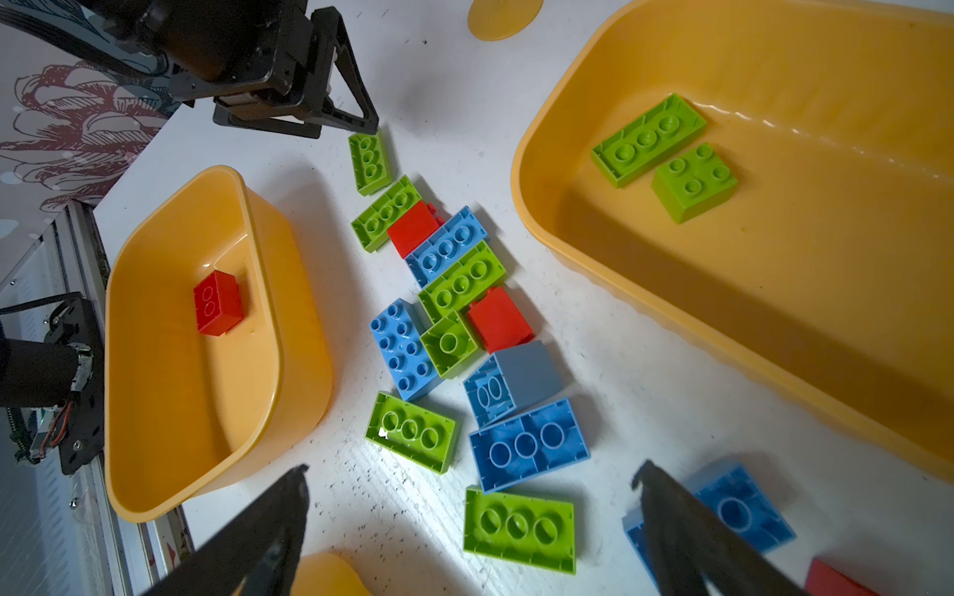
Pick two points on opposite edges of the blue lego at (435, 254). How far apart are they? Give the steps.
True size ~ 6.5 cm
Endpoints: (412, 274), (477, 219)
Size in pixels = sqrt((477 - 412)**2 + (274 - 219)**2) = 85 px
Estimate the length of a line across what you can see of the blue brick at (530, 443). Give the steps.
True size ~ 6.3 cm
Endpoints: (476, 463), (578, 427)
Size in pixels = sqrt((578 - 476)**2 + (463 - 427)**2) = 108 px
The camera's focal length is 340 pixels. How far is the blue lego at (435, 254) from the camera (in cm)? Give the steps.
Distance = focal length * true size / size in pixels = 340 * 6.5 / 85 = 26.0 cm
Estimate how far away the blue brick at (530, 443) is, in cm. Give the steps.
Distance = focal length * true size / size in pixels = 340 * 6.3 / 108 = 19.8 cm
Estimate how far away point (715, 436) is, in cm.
18.2
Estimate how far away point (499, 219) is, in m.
0.262
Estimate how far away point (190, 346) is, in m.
0.316
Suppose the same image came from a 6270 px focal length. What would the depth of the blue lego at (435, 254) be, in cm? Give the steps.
Distance = focal length * true size / size in pixels = 6270 * 6.5 / 85 = 479.5 cm
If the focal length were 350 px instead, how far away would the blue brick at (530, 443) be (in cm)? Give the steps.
Distance = focal length * true size / size in pixels = 350 * 6.3 / 108 = 20.4 cm
